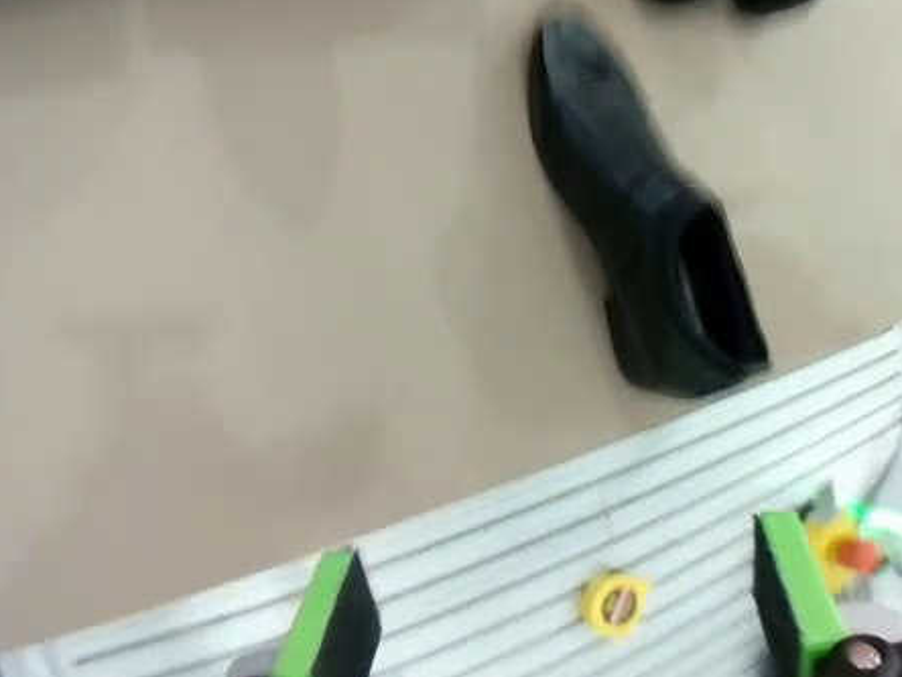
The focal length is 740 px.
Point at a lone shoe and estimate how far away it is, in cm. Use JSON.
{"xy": [649, 234], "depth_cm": 41.7}
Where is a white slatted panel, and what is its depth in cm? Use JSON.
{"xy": [569, 539], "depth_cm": 64.2}
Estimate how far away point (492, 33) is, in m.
0.458
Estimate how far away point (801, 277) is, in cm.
59.7
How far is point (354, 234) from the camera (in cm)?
41.2
